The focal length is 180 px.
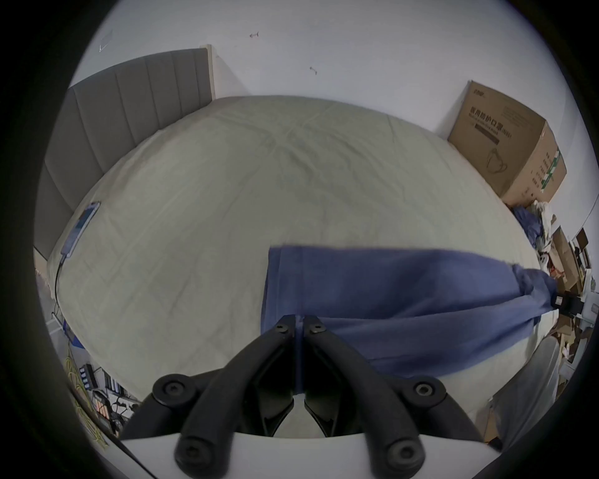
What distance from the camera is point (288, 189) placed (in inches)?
9.93

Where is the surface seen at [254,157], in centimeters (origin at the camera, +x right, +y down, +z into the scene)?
(-8.6, -15.6, 30.3)

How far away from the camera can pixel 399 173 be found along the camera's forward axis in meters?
0.321

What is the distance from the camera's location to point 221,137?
1.198 ft

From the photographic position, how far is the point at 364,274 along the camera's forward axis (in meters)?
0.174

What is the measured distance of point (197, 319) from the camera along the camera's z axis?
137 mm

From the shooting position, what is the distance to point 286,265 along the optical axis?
0.177 m

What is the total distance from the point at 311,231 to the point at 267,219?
0.056 m

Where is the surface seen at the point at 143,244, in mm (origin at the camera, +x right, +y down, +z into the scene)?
(-209, 6, 177)

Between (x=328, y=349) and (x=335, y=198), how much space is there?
214 mm

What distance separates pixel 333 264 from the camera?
0.180m

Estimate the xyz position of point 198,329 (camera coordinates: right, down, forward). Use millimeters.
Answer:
(-93, 82, 131)

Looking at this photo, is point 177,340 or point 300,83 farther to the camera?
point 300,83

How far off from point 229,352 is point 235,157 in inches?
12.59

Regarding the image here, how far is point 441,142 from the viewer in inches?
25.26

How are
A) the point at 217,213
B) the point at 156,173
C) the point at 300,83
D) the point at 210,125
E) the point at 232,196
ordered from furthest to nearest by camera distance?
1. the point at 300,83
2. the point at 210,125
3. the point at 156,173
4. the point at 232,196
5. the point at 217,213

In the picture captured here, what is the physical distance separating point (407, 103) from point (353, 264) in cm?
111.4

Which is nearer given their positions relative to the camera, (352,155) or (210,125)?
(352,155)

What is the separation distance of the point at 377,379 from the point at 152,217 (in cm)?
30.9

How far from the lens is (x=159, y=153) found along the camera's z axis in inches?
12.89

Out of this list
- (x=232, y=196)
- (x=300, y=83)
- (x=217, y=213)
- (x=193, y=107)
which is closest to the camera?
(x=217, y=213)

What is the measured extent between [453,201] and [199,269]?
1.598 feet

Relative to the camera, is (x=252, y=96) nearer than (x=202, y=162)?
No
